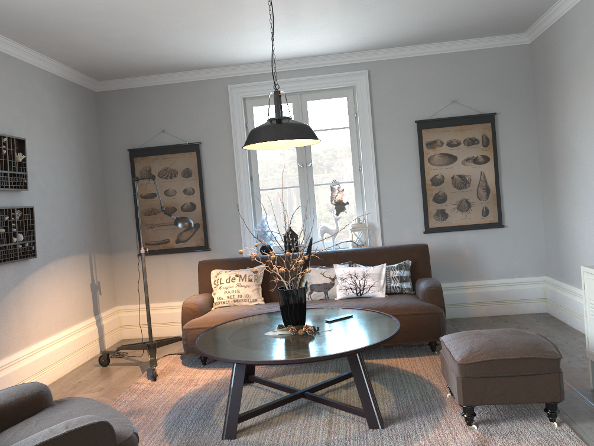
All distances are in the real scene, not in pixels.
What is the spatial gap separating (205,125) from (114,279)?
6.32ft

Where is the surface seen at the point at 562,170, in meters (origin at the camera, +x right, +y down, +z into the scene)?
(2.35, -0.47, 4.62)

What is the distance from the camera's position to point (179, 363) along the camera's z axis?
4.39 meters

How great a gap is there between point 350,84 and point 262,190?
4.61ft

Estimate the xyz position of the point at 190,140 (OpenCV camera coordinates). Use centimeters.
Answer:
(-112, -87, 549)

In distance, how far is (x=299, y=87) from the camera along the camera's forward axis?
17.5ft

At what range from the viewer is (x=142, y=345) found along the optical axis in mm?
4499

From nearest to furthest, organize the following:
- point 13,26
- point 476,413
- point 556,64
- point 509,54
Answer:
1. point 476,413
2. point 13,26
3. point 556,64
4. point 509,54

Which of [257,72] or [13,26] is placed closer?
[13,26]

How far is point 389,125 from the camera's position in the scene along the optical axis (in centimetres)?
529

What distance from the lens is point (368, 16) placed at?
4221 millimetres

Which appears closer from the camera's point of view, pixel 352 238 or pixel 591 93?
pixel 591 93

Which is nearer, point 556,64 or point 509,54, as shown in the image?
point 556,64

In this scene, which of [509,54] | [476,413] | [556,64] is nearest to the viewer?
[476,413]

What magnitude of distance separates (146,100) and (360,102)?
2.24 meters

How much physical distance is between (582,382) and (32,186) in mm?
4312

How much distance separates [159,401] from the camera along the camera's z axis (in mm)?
3538

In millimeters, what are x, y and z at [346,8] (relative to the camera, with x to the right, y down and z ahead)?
(380, -1639, 3996)

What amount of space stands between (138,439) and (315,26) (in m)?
3.44

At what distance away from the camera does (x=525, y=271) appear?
5232 mm

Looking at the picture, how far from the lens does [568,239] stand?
15.2 ft

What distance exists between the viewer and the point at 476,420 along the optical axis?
287cm

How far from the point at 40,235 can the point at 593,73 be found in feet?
14.9
